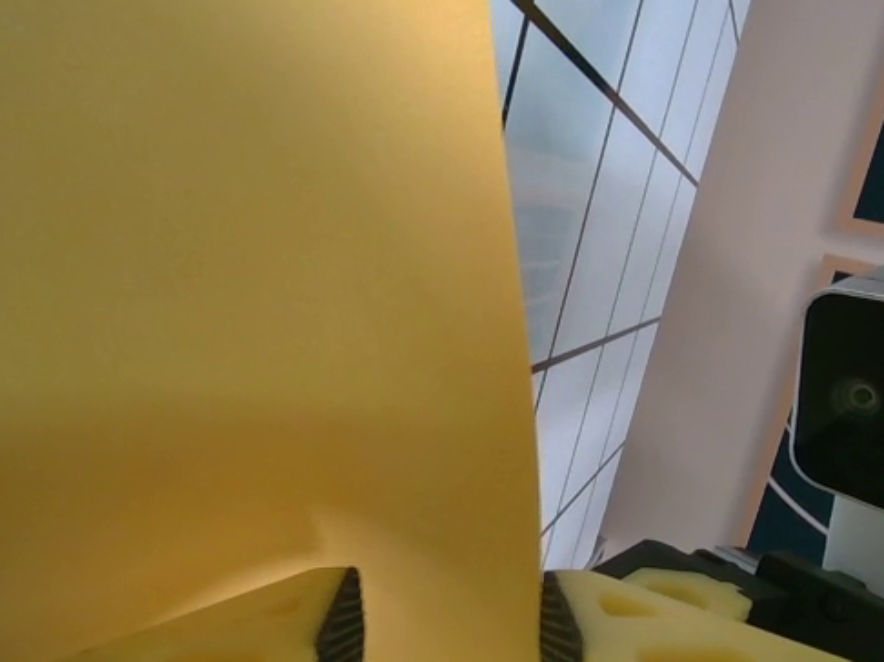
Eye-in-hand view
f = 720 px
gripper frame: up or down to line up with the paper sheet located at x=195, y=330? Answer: up
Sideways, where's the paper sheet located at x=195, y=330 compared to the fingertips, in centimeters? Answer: left by 3.2 cm
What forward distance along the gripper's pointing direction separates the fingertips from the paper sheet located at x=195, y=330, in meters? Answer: 0.011 m
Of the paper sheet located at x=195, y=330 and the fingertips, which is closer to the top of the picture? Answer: the paper sheet located at x=195, y=330
